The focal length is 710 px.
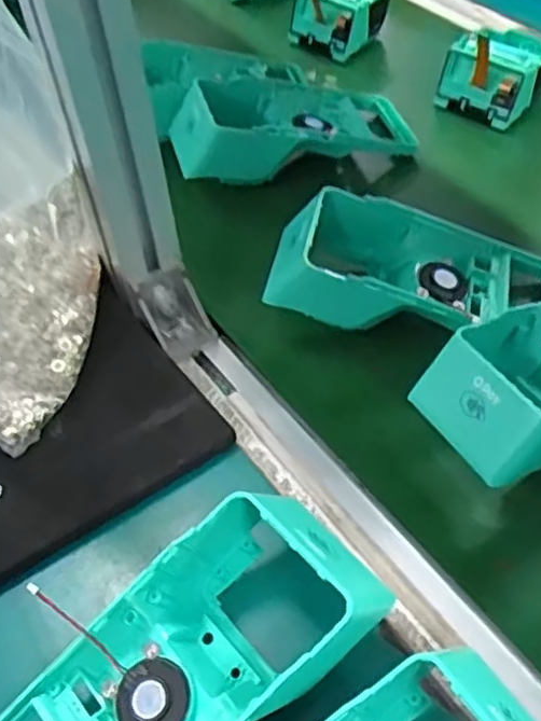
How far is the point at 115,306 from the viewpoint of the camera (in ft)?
1.578

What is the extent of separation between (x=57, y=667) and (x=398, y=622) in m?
0.160

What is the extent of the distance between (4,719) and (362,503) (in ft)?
0.672

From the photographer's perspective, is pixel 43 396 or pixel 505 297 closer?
pixel 43 396

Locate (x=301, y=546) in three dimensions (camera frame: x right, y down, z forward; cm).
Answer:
(1.3, 8.1, 29.9)

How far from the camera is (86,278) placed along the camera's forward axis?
0.469 metres

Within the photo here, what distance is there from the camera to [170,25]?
0.939 m

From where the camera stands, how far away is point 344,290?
44.6 cm

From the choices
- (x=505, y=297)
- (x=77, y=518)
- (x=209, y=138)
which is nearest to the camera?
(x=77, y=518)

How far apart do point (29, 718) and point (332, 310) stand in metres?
0.288

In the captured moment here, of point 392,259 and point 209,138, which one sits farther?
point 209,138

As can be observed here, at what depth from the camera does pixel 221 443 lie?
404mm

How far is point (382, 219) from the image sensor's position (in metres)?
0.495

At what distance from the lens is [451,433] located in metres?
0.384

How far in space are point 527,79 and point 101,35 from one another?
0.383 m

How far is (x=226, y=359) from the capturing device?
1.529ft

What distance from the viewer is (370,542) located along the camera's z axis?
1.191ft

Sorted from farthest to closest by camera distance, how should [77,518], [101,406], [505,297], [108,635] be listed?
[505,297]
[101,406]
[77,518]
[108,635]

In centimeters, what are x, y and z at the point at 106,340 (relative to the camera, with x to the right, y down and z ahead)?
(-10.4, -1.1, 46.0)

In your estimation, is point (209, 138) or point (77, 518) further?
point (209, 138)

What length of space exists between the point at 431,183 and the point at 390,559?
0.342m

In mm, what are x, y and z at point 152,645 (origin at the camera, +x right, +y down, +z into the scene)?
(-53, 127, 303)

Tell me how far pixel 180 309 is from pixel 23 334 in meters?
0.102
